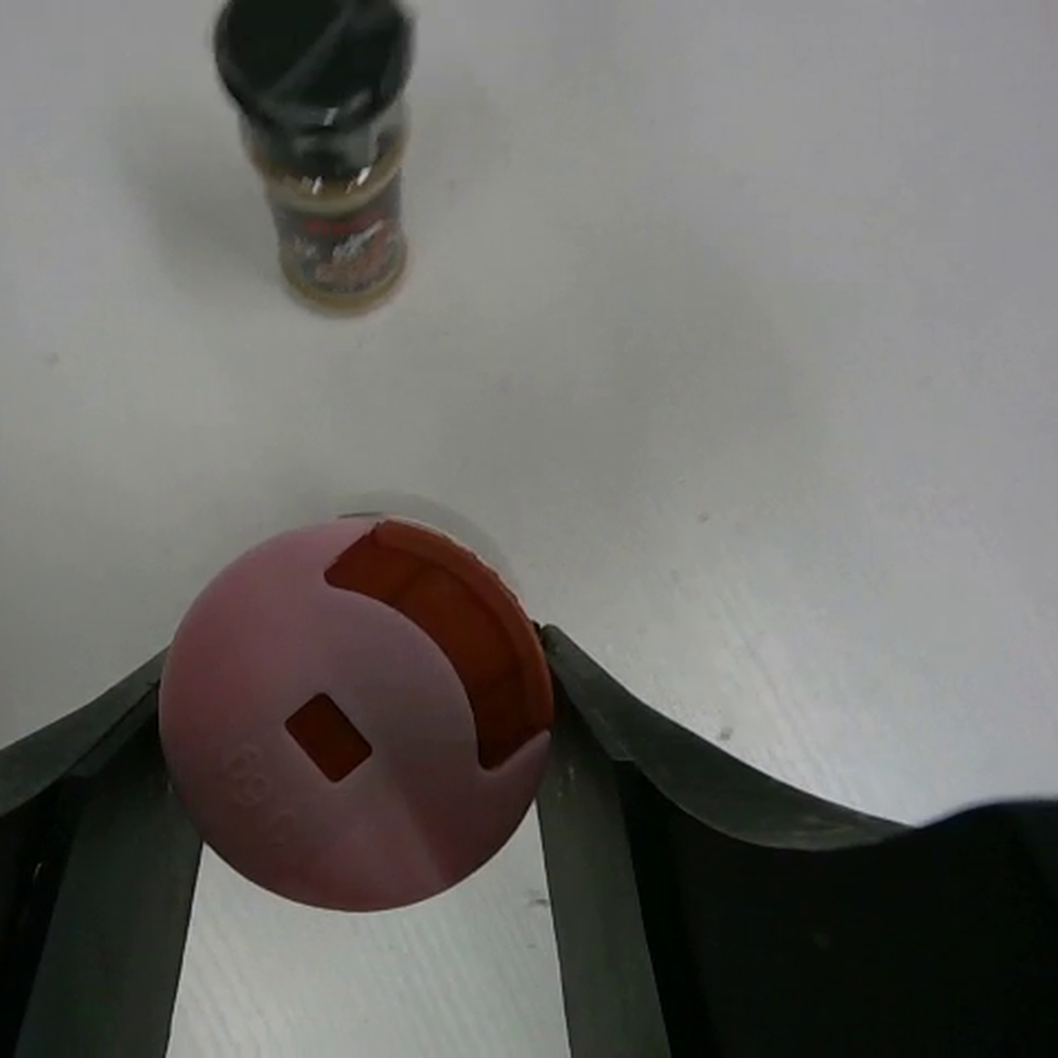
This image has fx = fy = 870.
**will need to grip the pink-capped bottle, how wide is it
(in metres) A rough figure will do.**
In reality, the pink-capped bottle is 0.05 m wide.

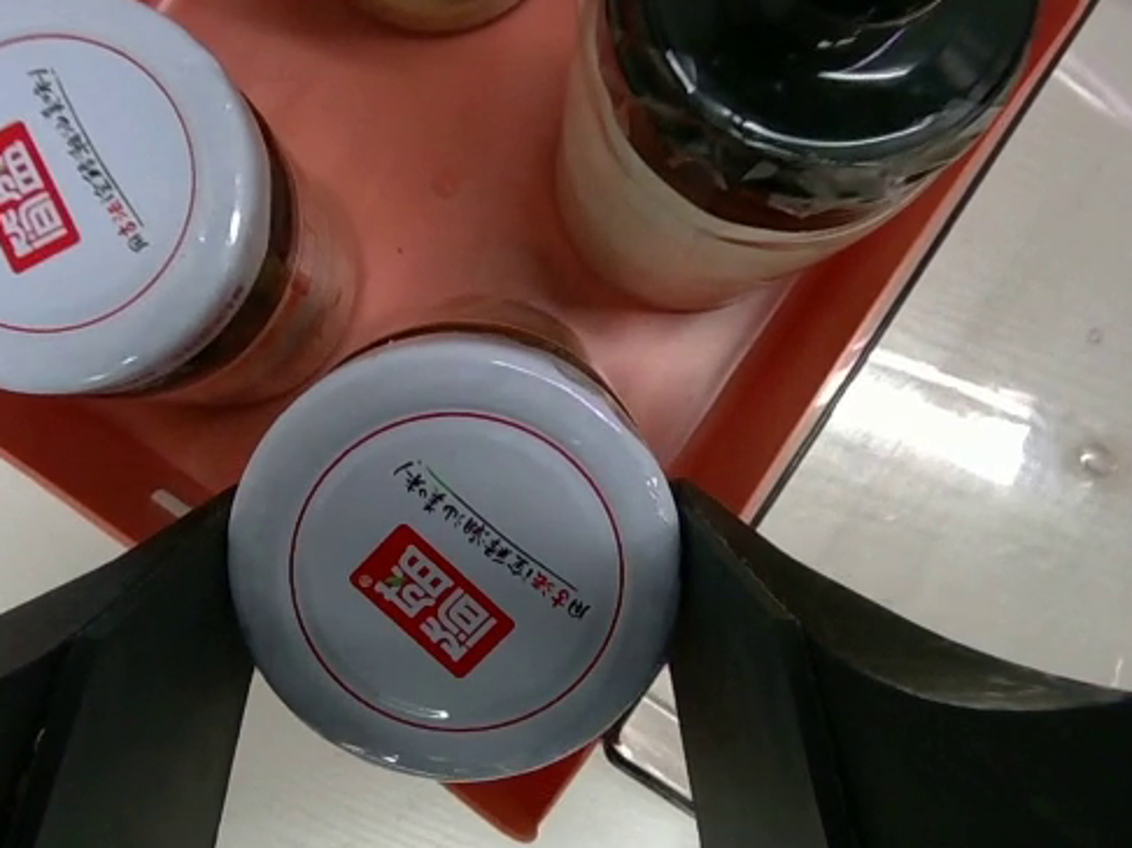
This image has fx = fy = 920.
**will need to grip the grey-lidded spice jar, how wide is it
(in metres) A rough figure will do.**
In reality, the grey-lidded spice jar is 0.06 m wide.

